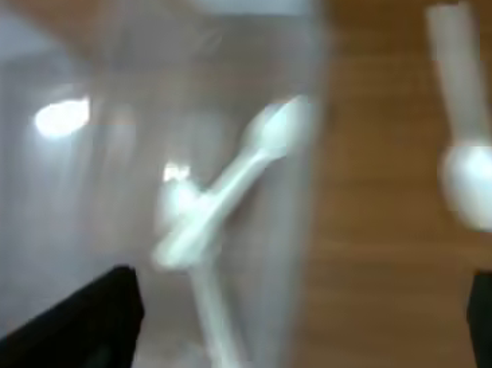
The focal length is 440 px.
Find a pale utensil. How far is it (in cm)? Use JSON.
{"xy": [483, 168], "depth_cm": 29.8}
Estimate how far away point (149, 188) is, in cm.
35.8
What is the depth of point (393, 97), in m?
0.325
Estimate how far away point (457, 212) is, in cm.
29.7
